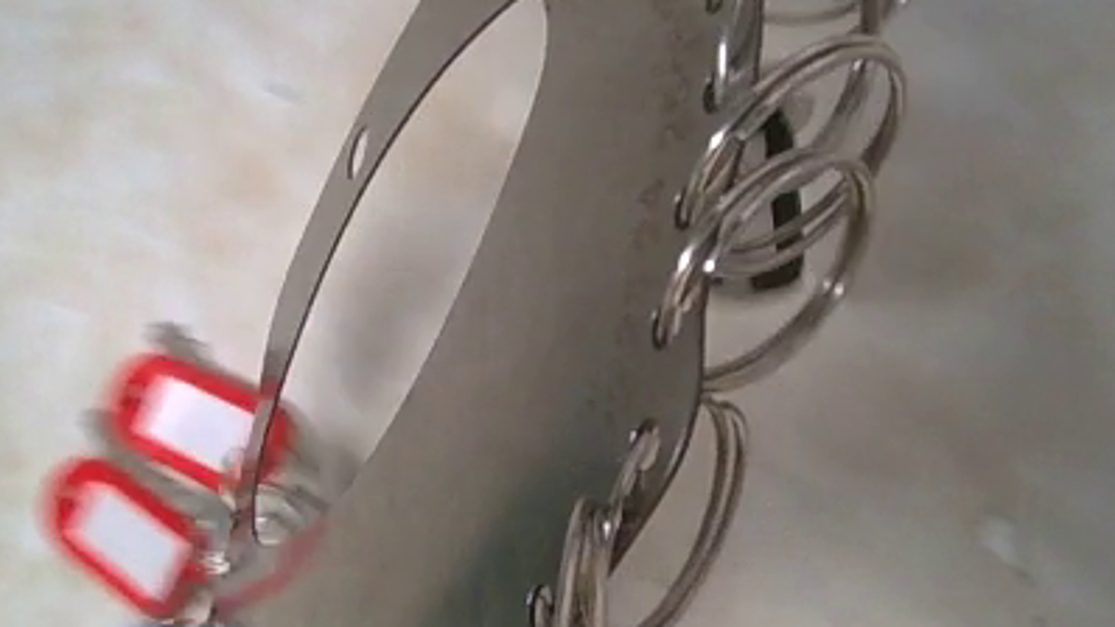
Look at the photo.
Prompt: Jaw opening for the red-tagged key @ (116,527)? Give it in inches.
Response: 0.9in

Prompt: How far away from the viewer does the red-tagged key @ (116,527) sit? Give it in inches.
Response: 9.6in

